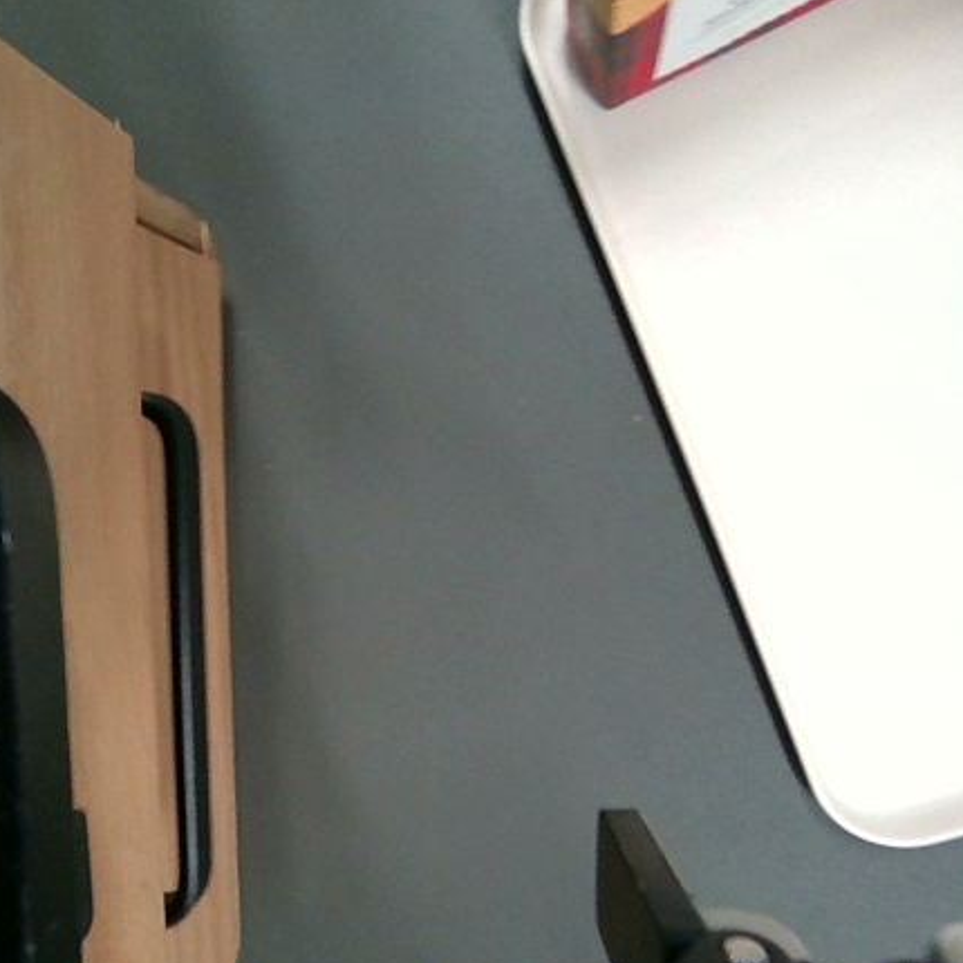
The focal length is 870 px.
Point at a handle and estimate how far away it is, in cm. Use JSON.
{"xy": [171, 422], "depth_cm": 25.4}
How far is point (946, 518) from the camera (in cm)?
33.5
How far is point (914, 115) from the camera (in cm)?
32.0
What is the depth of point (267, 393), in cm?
37.9
